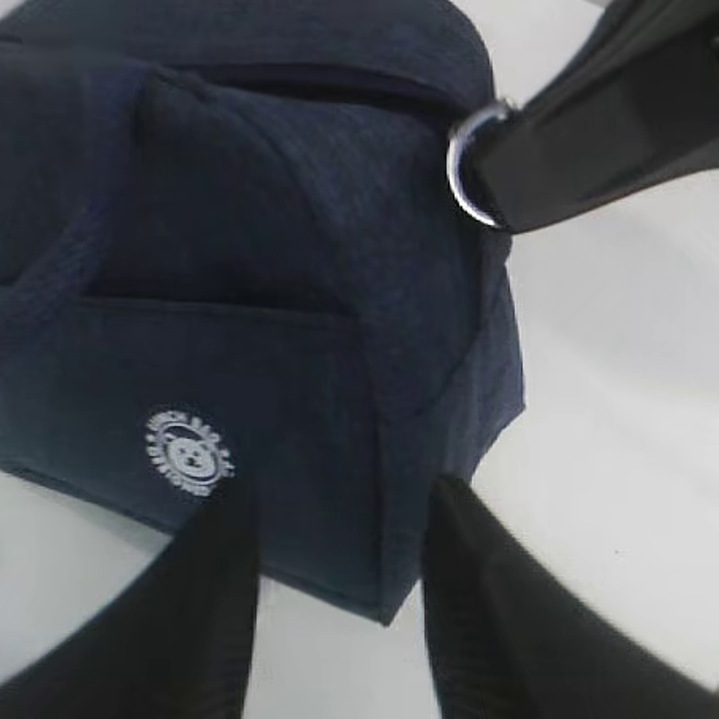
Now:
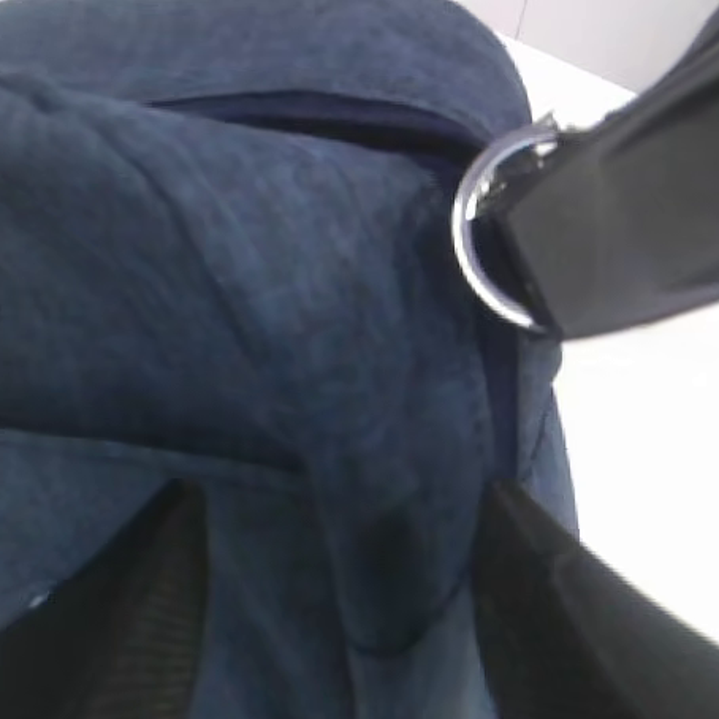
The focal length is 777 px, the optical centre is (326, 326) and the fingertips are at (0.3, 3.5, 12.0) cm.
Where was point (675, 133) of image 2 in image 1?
[575, 112]
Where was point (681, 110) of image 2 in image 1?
[578, 98]
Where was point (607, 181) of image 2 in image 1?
[537, 141]
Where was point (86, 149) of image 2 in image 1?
[233, 127]
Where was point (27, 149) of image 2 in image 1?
[191, 126]
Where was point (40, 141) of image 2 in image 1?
[202, 121]
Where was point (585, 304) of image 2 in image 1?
[524, 212]
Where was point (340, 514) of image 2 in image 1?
[376, 340]
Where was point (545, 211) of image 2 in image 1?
[502, 159]
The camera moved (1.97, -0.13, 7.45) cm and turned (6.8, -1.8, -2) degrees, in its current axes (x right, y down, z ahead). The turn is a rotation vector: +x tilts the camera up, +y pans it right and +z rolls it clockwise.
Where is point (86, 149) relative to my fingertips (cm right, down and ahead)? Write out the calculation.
In image 1: (233, 127)
Lens distortion: small
With the camera's turn undone = (233, 127) rotated by (-6.8, 1.8, 2) degrees = (265, 221)
Parallax in x = 265 - 86 = 179 px
Pixels from centre = 265 - 326 = -61 px
Depth = (focal length · move right - pixels from centre · move ahead) / parallax = (777 · 1.97 - (-61) · 7.45) / 179 = (1530.69 - (-454.45)) / 179 = 1985.14 / 179 = 11.1 cm
Right of the camera = (x - centre x) · depth / focal length = (86 - 326) · 11.1 / 777 = -3.4 cm
Down from the camera = (y - centre y) · depth / focal length = (149 - 326) · 11.1 / 777 = -2.5 cm
Offset = (right, down, depth) - fingertips = (-3.4, -2.5, 11.1) - (0.3, 3.5, 12.0) = (-3.7, -6.0, -0.9) cm
Would closing now pinch that exact spot? no
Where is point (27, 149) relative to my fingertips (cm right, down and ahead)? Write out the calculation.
In image 1: (191, 126)
Lens distortion: small
With the camera's turn undone = (191, 126) rotated by (-6.8, 1.8, 2) degrees = (224, 219)
Parallax in x = 224 - 27 = 197 px
Pixels from centre = 224 - 326 = -102 px
Depth = (focal length · move right - pixels from centre · move ahead) / parallax = (777 · 1.97 - (-102) · 7.45) / 197 = (1530.69 - (-759.9)) / 197 = 2290.59 / 197 = 11.6 cm
Right of the camera = (x - centre x) · depth / focal length = (27 - 326) · 11.6 / 777 = -4.5 cm
Down from the camera = (y - centre y) · depth / focal length = (149 - 326) · 11.6 / 777 = -2.6 cm
Offset = (right, down, depth) - fingertips = (-4.5, -2.6, 11.6) - (0.3, 3.5, 12.0) = (-4.8, -6.1, -0.4) cm
Would closing now pinch that exact spot? no
